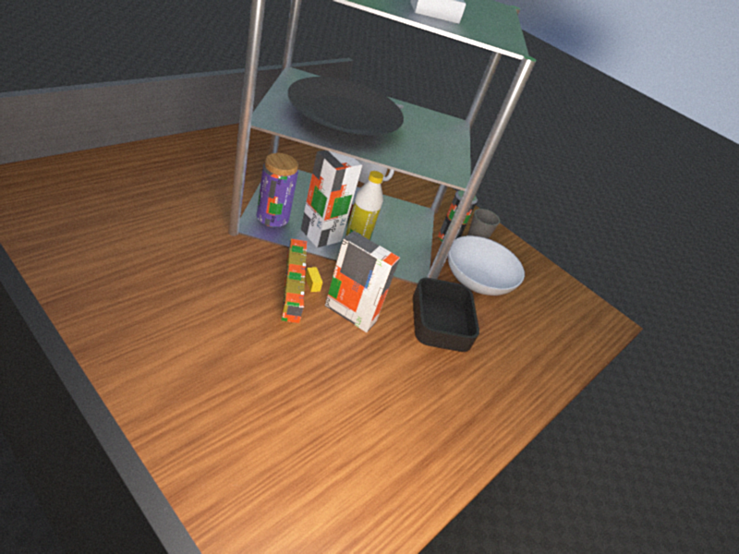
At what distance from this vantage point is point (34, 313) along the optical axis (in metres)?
0.562

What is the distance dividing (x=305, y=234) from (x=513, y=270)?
0.488 metres

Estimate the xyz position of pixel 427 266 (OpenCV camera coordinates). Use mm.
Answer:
(132, -24, 1249)

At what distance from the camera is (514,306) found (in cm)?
123.0

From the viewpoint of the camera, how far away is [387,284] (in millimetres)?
993

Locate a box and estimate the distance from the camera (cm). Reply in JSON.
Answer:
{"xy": [295, 282], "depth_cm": 104.5}

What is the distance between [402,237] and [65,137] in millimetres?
788

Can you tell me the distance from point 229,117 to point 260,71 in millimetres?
149

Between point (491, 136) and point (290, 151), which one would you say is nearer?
point (491, 136)

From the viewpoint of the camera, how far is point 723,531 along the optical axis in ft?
5.473

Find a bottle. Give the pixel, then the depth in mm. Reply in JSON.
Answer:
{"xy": [367, 207], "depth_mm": 1155}

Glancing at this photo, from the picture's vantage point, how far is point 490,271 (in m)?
1.293

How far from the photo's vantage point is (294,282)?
104.5 cm

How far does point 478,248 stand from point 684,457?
1185 mm

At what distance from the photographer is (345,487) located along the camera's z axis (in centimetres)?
81.5

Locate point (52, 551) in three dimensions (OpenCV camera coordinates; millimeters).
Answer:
(-693, 600, 1192)

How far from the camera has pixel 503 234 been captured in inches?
56.58

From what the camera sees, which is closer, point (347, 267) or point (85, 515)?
point (85, 515)

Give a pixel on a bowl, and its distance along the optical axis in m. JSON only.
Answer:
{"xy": [485, 266], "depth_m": 1.302}

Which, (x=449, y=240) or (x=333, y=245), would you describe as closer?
(x=449, y=240)

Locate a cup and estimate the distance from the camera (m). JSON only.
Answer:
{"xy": [479, 222], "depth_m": 1.305}
